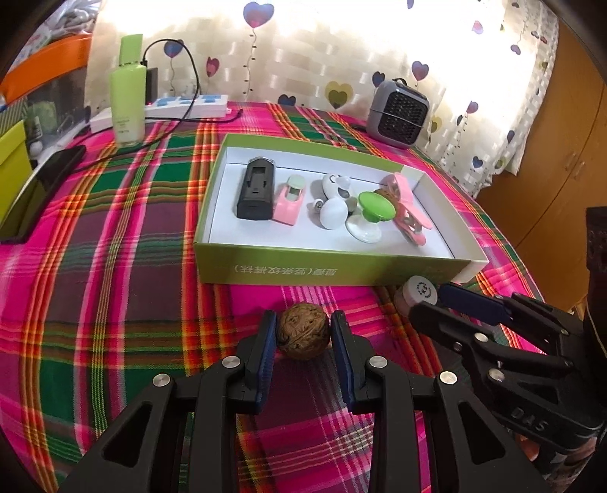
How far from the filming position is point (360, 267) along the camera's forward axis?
5.48 inches

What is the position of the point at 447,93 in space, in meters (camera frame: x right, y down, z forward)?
(0.410, -0.468, 0.441)

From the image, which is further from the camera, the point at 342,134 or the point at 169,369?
the point at 342,134

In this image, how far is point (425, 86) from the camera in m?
0.458

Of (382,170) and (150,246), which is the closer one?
(150,246)

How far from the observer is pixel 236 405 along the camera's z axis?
65mm

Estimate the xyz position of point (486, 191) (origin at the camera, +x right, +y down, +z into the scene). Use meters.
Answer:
(0.825, -0.298, 0.780)

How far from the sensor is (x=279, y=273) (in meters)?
0.133

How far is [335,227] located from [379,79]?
1.701 feet

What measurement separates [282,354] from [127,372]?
8.9cm

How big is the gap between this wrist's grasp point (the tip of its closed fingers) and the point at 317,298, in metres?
0.021

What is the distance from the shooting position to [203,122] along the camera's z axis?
0.895ft

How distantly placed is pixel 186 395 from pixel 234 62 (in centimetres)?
54.3

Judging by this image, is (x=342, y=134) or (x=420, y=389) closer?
(x=420, y=389)

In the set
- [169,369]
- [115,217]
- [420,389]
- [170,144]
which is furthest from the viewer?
[170,144]

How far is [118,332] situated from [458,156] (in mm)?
1064

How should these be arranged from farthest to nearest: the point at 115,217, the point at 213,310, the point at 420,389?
the point at 115,217 → the point at 213,310 → the point at 420,389

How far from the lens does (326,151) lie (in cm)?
22.5

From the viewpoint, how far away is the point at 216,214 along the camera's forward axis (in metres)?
0.169

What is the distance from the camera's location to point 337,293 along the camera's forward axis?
15.2 cm

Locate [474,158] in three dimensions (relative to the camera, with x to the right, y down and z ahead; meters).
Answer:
(0.677, -0.392, 0.675)

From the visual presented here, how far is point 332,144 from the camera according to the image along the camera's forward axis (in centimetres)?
31.9

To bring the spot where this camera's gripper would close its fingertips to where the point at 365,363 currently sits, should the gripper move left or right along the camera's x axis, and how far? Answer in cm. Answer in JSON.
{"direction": "right", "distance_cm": 2.3}

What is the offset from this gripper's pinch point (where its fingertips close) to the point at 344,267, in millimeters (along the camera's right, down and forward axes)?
(25, -29, 6)

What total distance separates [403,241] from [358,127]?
33.9cm

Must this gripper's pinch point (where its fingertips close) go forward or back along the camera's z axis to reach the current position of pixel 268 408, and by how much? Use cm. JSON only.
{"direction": "back", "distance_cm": 3.2}

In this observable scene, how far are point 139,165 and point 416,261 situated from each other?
27.6 centimetres
